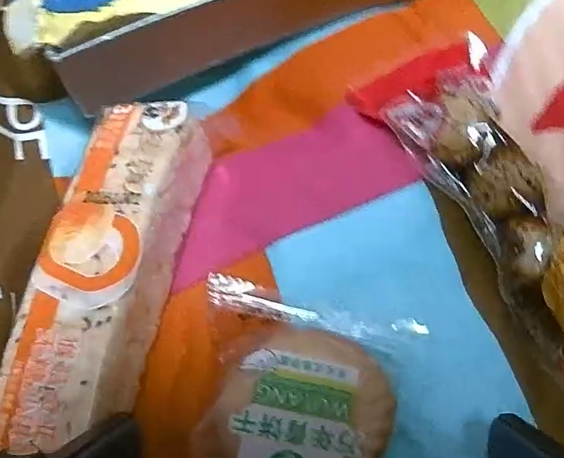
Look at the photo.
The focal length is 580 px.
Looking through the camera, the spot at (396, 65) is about 0.21 metres away.
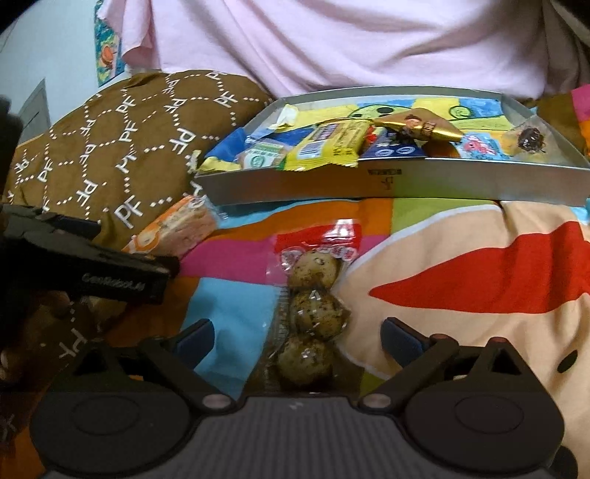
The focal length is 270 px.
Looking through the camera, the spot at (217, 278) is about 0.18 metres away.
